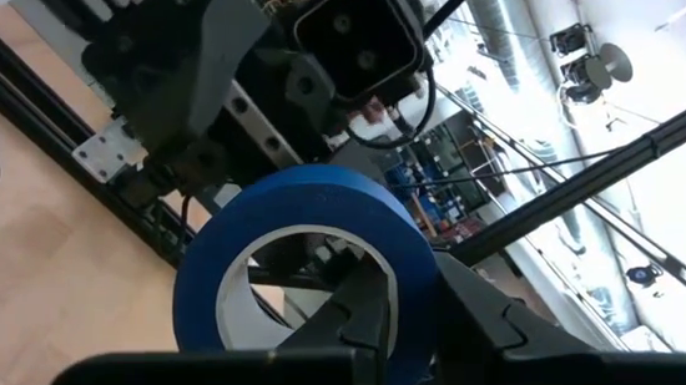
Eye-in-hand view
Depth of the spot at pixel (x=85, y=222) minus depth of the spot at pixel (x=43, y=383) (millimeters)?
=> 132 millimetres
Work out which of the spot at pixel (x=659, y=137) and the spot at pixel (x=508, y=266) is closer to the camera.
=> the spot at pixel (x=659, y=137)
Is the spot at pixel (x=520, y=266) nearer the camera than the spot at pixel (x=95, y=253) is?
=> no
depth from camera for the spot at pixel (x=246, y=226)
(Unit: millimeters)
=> 88 millimetres
